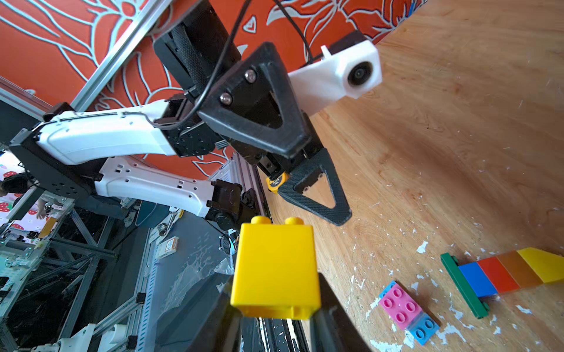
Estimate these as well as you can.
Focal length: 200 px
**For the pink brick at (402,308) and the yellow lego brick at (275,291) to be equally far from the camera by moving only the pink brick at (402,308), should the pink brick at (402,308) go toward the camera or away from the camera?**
toward the camera

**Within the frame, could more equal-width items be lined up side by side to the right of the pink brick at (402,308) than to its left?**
no

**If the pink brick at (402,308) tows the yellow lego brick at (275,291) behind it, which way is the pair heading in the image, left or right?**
right

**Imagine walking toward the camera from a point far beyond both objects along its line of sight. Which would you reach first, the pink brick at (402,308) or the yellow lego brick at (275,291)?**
the pink brick

